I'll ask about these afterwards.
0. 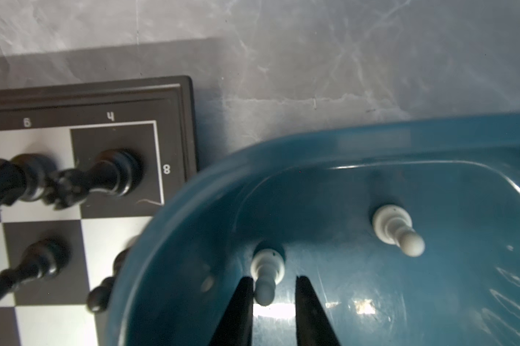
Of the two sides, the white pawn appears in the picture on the right.
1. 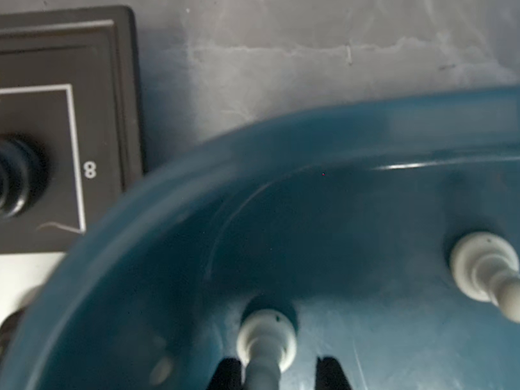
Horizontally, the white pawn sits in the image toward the right.
